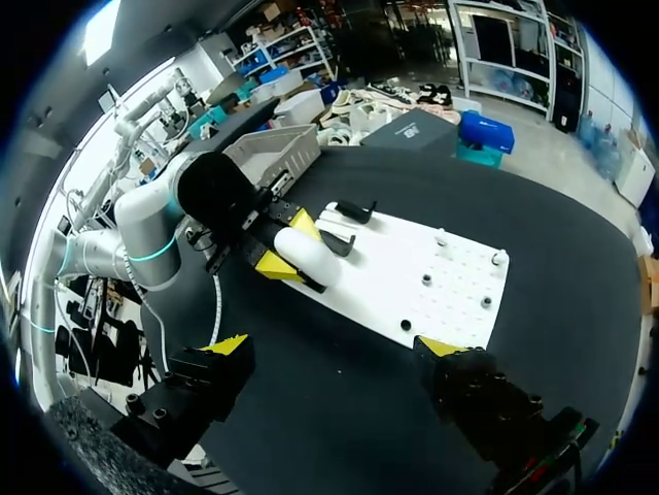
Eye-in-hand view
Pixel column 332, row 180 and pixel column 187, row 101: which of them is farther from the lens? pixel column 187, row 101
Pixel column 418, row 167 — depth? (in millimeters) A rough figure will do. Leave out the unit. 356
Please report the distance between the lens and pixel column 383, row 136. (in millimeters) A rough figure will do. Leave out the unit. 650
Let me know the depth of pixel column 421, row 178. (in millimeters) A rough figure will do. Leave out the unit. 340
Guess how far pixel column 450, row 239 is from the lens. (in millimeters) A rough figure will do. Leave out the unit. 260
